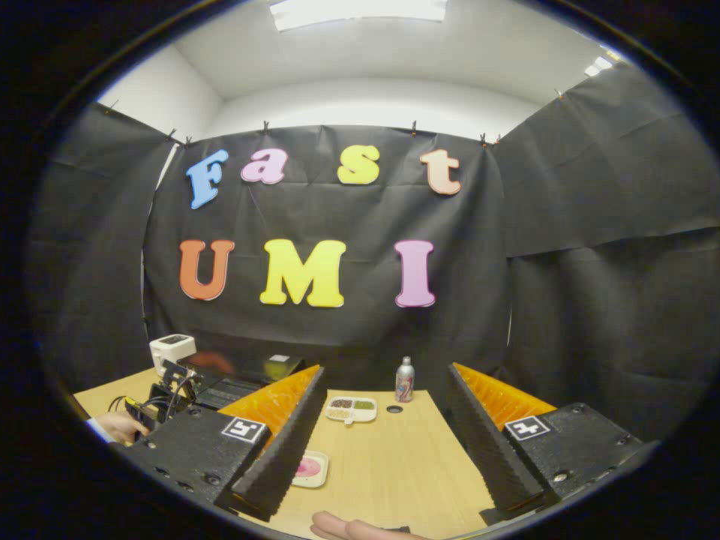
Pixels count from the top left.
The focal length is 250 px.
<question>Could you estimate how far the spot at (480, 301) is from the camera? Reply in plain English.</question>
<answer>The camera is 85.8 cm from the spot at (480, 301).</answer>
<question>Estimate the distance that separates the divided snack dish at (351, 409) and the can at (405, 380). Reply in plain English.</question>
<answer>It comes to 20.9 cm.</answer>
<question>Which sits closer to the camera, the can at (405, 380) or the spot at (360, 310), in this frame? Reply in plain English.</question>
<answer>Closer: the can at (405, 380)</answer>
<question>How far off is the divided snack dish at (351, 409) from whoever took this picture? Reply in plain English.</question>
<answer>The depth is 65.1 cm.</answer>
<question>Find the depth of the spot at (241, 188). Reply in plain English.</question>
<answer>Somewhere near 92.5 cm.</answer>
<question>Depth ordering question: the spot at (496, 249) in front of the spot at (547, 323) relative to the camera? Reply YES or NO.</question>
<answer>NO</answer>
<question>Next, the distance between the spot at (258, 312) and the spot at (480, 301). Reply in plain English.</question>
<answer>It's about 88.5 cm.</answer>
